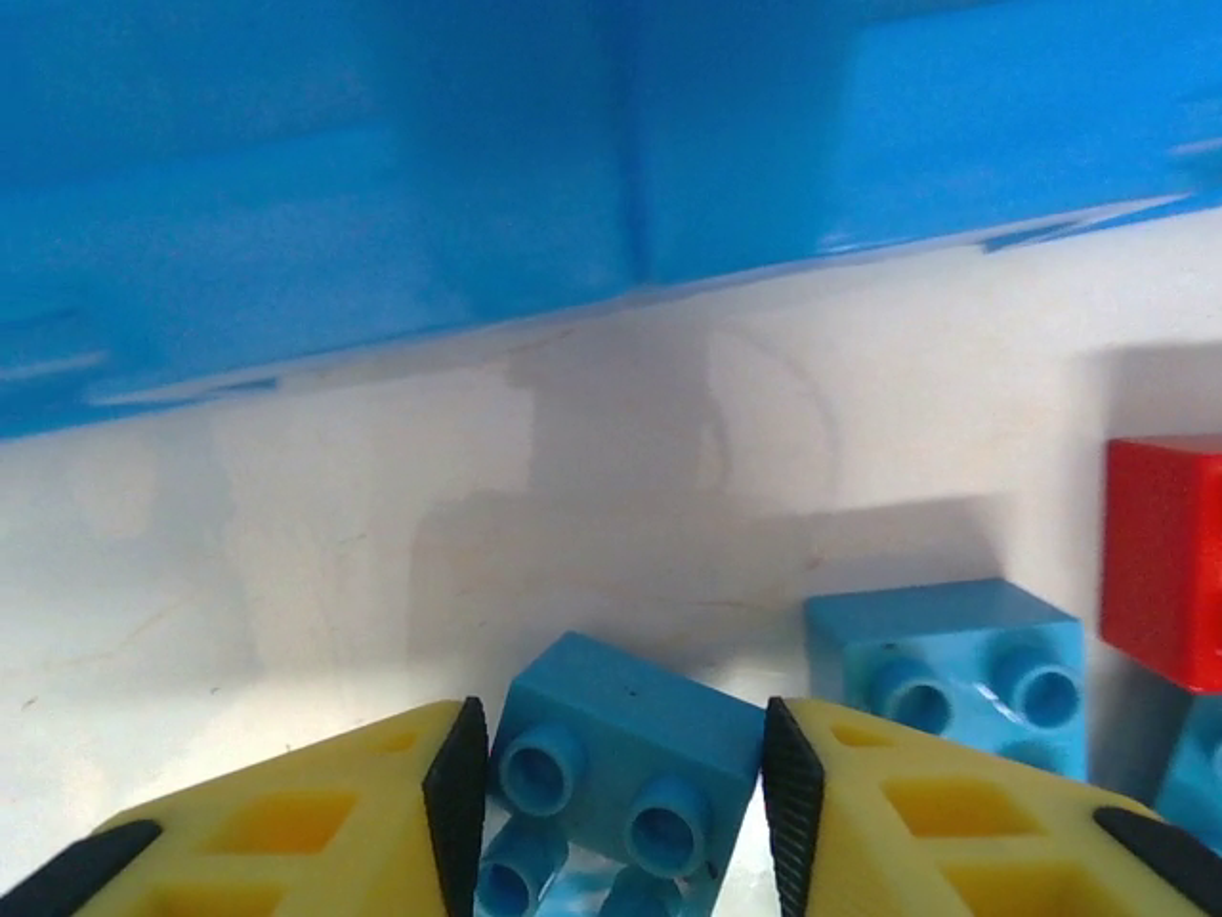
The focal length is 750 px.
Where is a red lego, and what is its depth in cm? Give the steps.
Location: (1159, 616)
Endpoints: (1160, 438), (1160, 675)
Apparent size = 675 − 438 = 237 px
Actual size ≈ 3.3 cm
Depth = focal length × actual size ÷ apparent size = 750 × 3.3 ÷ 237 = 10.4 cm
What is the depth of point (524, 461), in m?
0.110
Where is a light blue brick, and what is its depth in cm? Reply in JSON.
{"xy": [974, 663], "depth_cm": 9.6}
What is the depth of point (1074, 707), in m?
0.095
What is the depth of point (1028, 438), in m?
0.110
